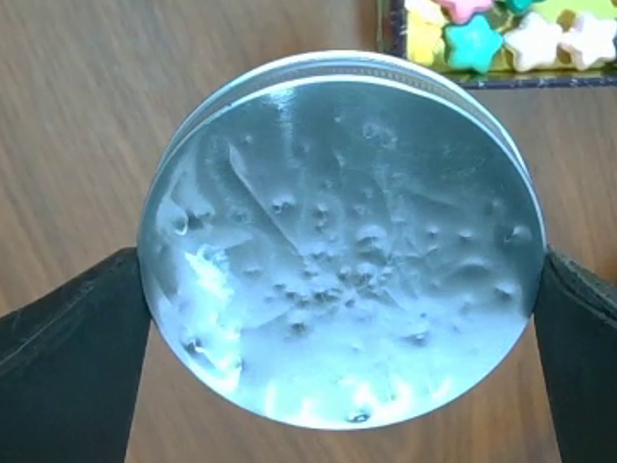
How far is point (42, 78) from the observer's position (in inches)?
10.96

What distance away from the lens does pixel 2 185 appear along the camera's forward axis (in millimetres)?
292

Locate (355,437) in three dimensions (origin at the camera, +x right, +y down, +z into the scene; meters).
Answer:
(0.023, 0.101, 0.342)

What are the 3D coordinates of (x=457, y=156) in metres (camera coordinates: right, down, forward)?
(0.028, -0.014, 0.124)

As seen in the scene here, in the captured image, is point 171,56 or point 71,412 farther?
point 171,56

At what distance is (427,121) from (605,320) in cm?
4.5

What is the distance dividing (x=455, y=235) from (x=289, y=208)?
3.3 centimetres

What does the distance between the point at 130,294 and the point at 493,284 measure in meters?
0.071

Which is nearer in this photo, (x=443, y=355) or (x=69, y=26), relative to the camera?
(x=443, y=355)

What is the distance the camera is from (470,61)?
26.8 cm

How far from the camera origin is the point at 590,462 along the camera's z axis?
113 mm

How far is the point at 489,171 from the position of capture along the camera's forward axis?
4.93 inches

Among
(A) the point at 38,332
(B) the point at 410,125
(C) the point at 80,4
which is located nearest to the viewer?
(A) the point at 38,332

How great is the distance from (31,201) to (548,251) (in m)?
0.230

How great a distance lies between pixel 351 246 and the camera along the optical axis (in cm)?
13.3

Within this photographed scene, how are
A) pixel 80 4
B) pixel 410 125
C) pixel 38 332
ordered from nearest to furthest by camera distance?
pixel 38 332 → pixel 410 125 → pixel 80 4

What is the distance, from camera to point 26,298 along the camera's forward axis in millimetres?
309

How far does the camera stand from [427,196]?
0.420ft

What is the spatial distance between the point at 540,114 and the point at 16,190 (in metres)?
0.228

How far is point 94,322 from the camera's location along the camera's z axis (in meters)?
0.117

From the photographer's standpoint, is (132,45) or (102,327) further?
(132,45)

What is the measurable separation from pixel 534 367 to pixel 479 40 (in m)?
0.165

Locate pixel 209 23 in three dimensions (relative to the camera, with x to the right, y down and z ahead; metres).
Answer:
(-0.040, -0.085, 0.274)
